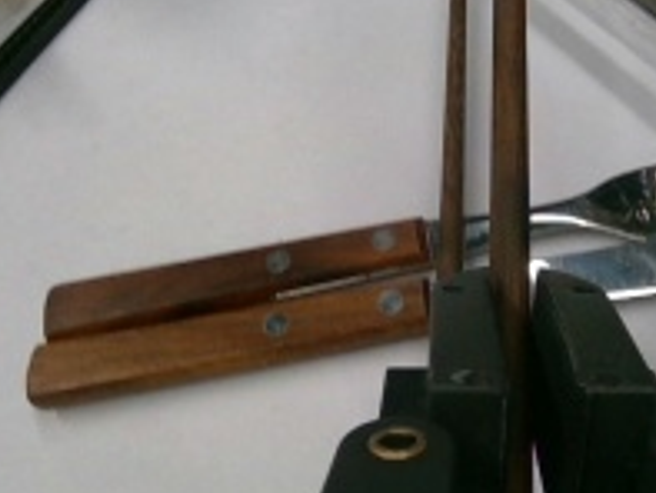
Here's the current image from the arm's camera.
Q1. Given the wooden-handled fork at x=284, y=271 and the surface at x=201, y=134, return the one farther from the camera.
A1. the surface at x=201, y=134

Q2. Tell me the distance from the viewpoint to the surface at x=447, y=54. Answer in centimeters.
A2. 21.3 centimeters

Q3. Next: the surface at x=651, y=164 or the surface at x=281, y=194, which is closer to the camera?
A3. the surface at x=651, y=164

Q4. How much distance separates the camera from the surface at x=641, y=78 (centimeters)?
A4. 19.8 centimeters

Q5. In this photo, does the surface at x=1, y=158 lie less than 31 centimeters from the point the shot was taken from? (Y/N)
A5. Y

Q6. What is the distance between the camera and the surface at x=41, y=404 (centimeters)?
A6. 17.9 centimeters

